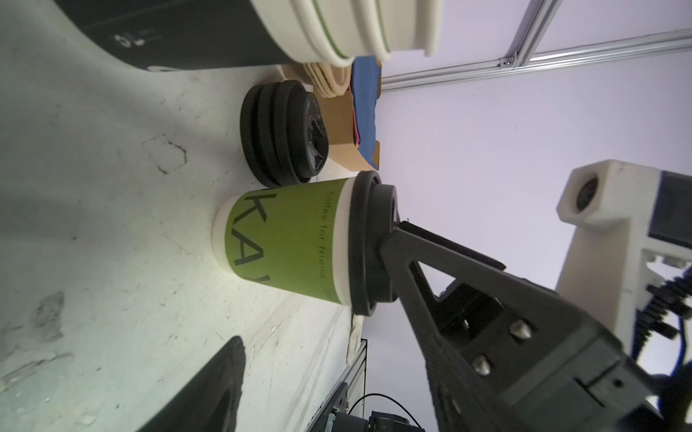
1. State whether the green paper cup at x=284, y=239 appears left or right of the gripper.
Looks like left.
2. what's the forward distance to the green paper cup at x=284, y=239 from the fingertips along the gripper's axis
About 59mm, forward only.
